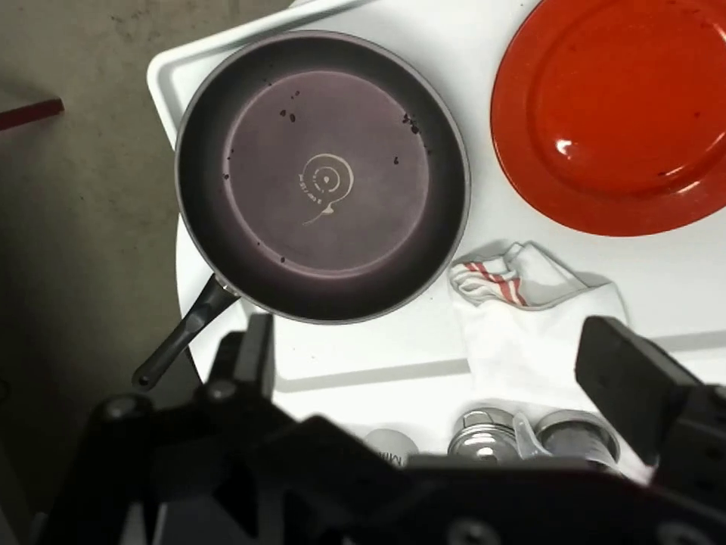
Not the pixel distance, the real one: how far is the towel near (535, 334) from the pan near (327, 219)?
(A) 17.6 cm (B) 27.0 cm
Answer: (B)
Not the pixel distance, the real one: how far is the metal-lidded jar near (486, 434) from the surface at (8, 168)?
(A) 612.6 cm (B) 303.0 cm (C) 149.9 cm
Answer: (C)
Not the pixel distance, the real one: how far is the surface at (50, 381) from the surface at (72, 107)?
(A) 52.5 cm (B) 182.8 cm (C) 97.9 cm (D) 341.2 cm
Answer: (C)
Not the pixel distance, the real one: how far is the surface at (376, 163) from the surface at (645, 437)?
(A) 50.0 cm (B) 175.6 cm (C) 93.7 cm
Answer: (A)
